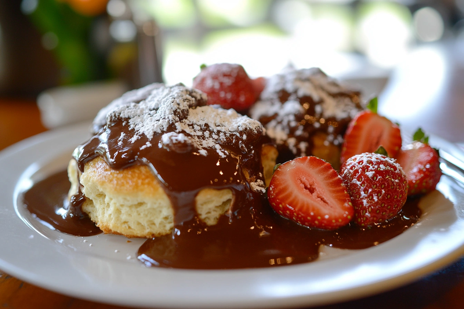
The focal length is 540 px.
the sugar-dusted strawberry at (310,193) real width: 3cm
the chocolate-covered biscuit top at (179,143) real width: 8cm
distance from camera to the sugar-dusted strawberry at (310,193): 24cm
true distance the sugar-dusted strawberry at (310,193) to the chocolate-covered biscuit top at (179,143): 6cm
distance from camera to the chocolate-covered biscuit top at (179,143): 23cm
